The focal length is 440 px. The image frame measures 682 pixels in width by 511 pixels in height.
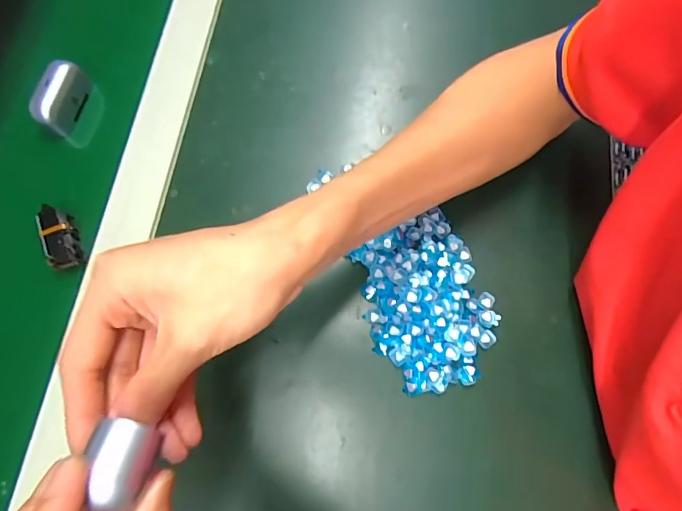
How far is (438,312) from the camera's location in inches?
12.26

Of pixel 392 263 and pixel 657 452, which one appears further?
pixel 392 263

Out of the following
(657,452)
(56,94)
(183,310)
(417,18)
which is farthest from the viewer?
(417,18)

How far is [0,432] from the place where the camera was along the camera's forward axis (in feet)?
1.790

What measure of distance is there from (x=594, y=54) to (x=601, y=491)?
27.3 cm

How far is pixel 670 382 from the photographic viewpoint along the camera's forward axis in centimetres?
20.6

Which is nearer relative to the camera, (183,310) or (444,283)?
(183,310)

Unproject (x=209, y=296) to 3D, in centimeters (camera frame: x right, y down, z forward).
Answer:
(-5.7, 1.8, 18.9)

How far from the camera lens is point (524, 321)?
0.319 metres

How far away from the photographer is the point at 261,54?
1.267 ft

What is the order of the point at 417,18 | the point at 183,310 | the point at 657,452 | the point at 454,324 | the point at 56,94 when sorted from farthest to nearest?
1. the point at 417,18
2. the point at 56,94
3. the point at 454,324
4. the point at 657,452
5. the point at 183,310

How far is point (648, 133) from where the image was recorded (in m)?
0.241

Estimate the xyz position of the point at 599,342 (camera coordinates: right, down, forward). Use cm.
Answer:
(16.7, 5.6, 28.5)

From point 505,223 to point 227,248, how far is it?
22.2cm

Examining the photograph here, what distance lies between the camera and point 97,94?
1.300ft

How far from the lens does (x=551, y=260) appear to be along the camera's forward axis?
0.322 m

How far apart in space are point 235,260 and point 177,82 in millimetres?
271

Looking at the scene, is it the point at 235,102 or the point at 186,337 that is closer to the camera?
the point at 186,337

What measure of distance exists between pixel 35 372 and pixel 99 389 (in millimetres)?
524

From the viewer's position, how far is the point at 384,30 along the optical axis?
0.389 m

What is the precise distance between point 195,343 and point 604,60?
0.253m

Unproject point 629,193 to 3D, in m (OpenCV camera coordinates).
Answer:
(0.161, -0.035, 0.246)

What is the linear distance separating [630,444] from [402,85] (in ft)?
0.987
